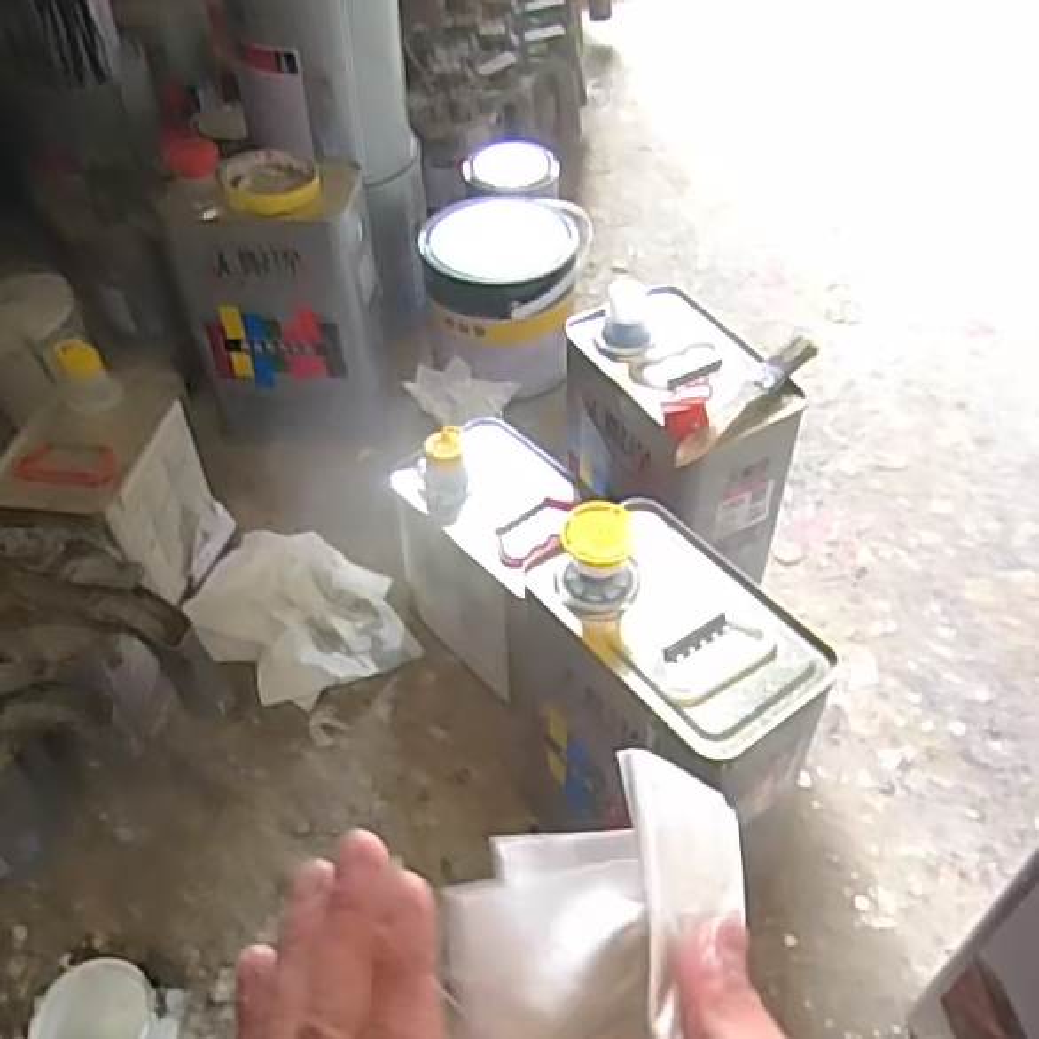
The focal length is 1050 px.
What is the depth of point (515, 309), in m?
1.034
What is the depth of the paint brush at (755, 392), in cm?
71.1
